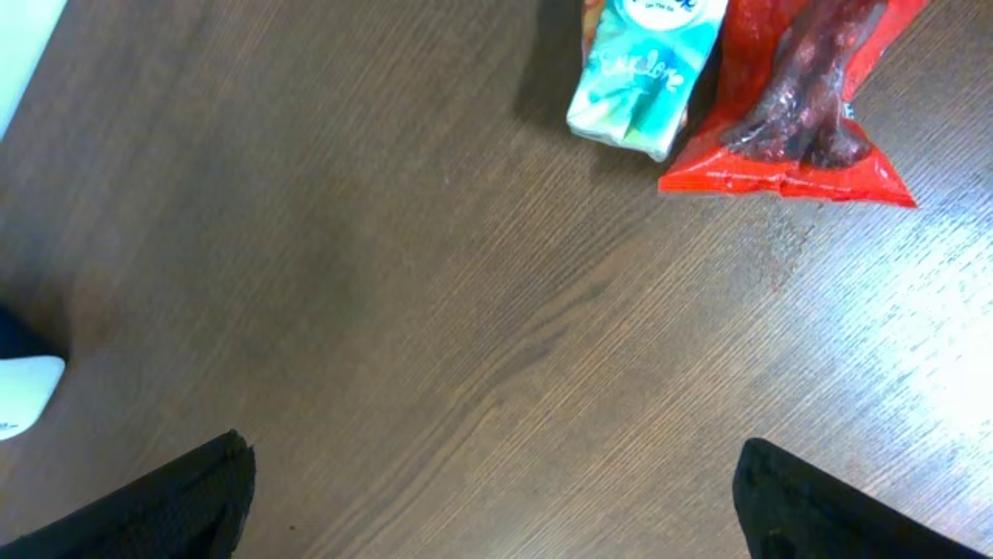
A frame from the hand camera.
> Taking the top-left corner as the origin, which would have the maximum y pixel coordinate, the red pkt or the packet at x=649, y=38?
A: the red pkt B: the packet
A
> Is the right half of the image free of the red pkt?
A: yes B: no
B
> Where would you grab the red pkt, its right or left side, to pull it out toward the nearest side edge of the image?
A: left B: right
B
